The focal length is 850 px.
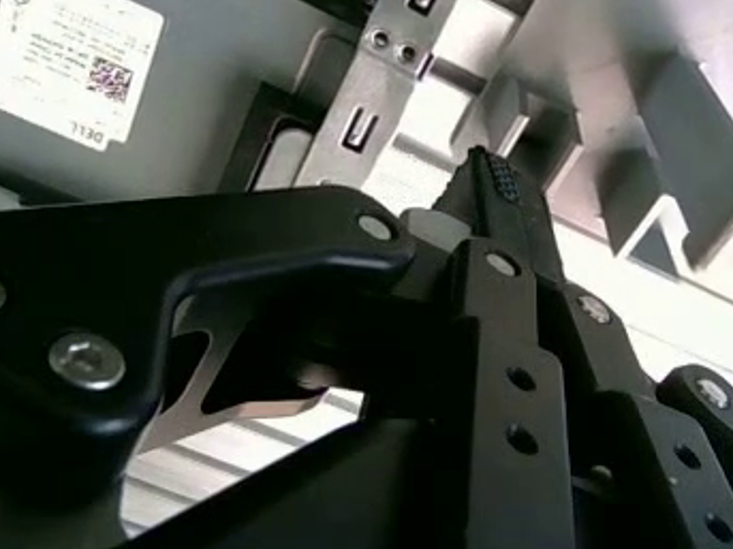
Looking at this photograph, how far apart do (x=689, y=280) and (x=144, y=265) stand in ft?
1.219

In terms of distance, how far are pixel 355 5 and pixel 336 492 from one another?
0.521 feet

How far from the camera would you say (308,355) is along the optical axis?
0.113 meters

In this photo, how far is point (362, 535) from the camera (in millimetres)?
77

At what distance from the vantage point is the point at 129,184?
0.233m

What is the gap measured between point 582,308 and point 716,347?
0.346 m

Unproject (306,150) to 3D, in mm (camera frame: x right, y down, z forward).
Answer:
(-14, -30, 209)

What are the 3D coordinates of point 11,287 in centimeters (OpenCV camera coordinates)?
(-3.3, 0.1, 8.3)

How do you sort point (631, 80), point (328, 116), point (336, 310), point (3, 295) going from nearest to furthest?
point (3, 295), point (336, 310), point (328, 116), point (631, 80)

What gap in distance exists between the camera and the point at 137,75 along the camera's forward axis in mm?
216

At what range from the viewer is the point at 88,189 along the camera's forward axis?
0.772ft

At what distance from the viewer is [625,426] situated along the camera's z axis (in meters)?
0.099

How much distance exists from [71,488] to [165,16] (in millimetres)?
155

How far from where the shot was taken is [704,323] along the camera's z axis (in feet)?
1.400

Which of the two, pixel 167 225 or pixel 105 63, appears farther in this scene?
pixel 105 63

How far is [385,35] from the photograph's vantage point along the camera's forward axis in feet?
0.628

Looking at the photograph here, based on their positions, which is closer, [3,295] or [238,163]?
[3,295]

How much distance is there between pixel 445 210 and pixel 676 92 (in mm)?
217

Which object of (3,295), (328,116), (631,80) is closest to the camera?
(3,295)

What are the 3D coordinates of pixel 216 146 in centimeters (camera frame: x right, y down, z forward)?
(-3.9, -3.3, 22.4)

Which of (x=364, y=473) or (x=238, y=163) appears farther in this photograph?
(x=238, y=163)

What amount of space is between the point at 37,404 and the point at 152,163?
0.163 m

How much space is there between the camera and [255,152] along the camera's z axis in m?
0.213
